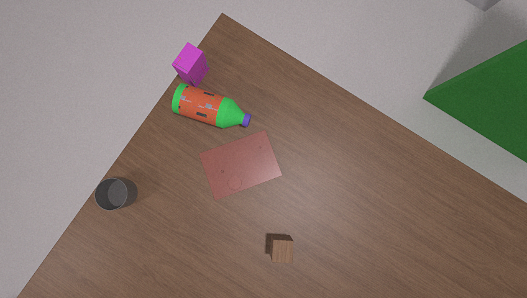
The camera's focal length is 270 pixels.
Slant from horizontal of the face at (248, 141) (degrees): 0
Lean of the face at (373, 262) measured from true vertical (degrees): 90
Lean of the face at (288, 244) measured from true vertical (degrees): 90
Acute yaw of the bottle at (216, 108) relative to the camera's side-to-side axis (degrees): 18
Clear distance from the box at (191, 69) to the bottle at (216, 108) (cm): 0.8
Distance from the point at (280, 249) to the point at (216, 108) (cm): 32.4
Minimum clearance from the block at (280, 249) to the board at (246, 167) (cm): 11.6
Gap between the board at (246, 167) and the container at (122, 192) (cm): 15.8
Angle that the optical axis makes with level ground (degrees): 83
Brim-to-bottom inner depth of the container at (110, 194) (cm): 4.7
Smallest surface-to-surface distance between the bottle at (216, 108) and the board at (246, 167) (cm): 2.5
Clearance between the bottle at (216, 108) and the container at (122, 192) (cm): 18.3
